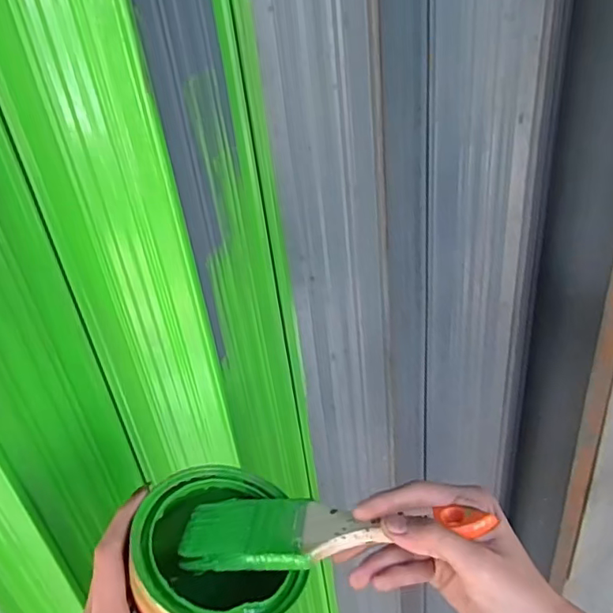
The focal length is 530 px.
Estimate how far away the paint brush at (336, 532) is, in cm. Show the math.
Edge pixels: (182, 534), (486, 534)
Physical span parallel to the image plane ~ 18.4 cm
Span in pixels = 486 - 182 = 304 px
Distance = focal length * physical span / span in pixels = 530 * 18.4 / 304 = 32.1 cm
